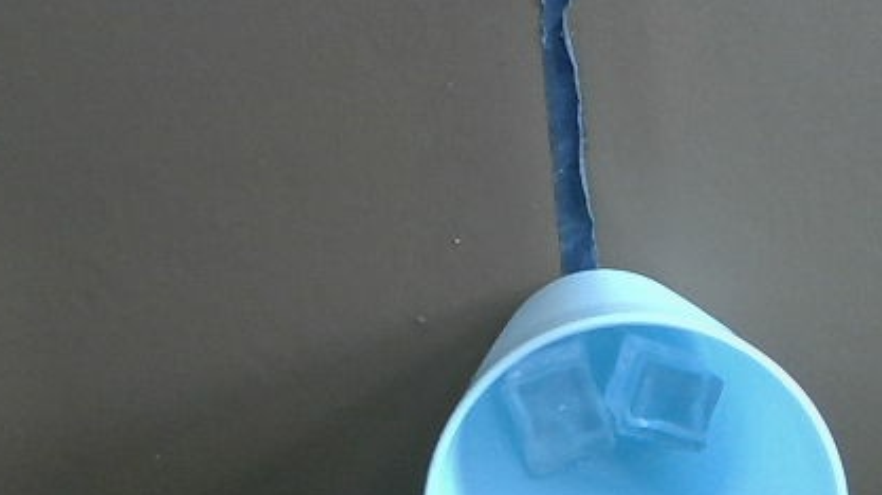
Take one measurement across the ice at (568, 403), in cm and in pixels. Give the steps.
Physical size ~ 2.3 cm
Endpoints: (513, 422), (600, 393)
Apparent size = sqrt((600 - 513)**2 + (422 - 393)**2) = 92 px
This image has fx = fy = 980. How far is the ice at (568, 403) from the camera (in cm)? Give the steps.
Distance = focal length * physical size / apparent size = 980 * 2.3 / 92 = 24.5 cm
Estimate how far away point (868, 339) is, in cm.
25.7
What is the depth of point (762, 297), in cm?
25.7
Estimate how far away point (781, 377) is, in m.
0.170
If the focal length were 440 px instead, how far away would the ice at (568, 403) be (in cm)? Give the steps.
Distance = focal length * physical size / apparent size = 440 * 2.3 / 92 = 11.0 cm
